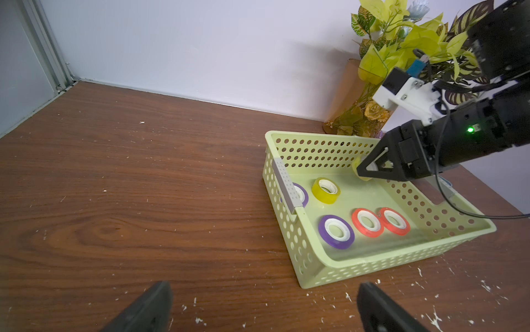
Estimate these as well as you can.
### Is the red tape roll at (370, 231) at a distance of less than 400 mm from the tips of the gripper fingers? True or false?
true

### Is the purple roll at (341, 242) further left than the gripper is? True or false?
false

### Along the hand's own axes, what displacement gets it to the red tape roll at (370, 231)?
6.8 in right; 4.7 in down; 6.9 in forward

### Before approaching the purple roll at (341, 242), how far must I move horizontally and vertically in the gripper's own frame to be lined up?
4.5 in right; 4.6 in down

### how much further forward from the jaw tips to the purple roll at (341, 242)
5.8 in

